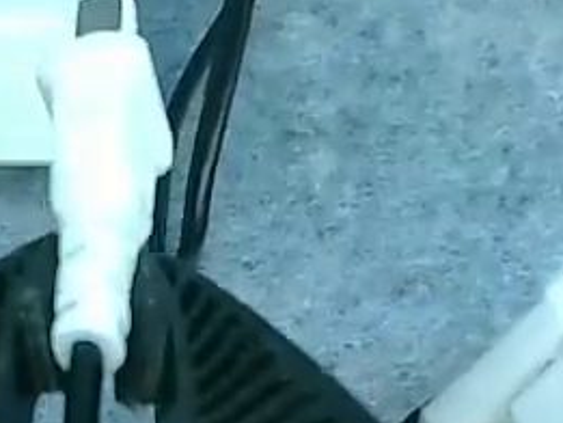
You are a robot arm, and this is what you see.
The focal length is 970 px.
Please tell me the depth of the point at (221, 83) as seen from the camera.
Approximately 6.8 in

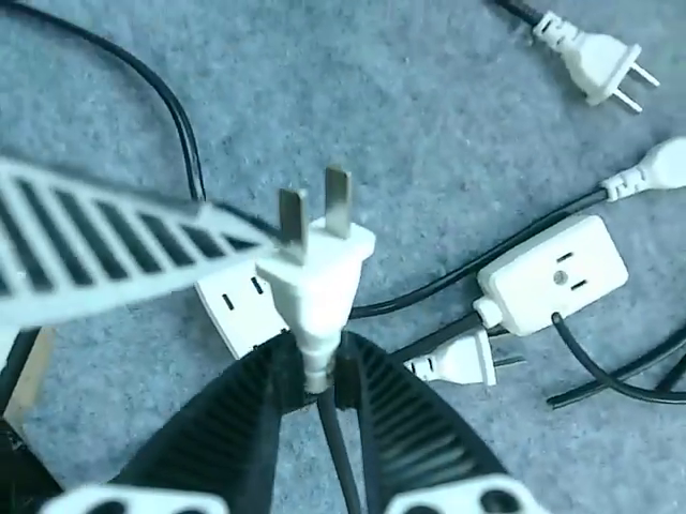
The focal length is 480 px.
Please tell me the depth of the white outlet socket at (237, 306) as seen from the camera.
Approximately 6.8 in

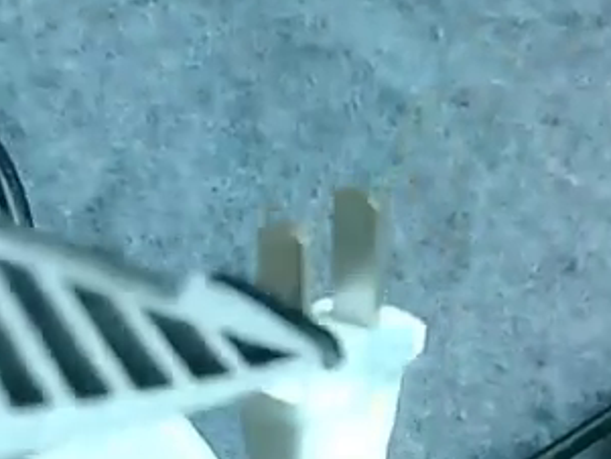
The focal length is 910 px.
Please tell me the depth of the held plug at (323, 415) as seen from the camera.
Approximately 4.1 in

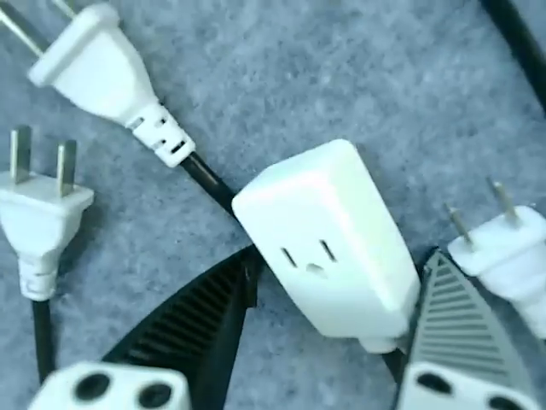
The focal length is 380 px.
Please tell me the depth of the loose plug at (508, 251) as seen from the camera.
Approximately 3.8 in

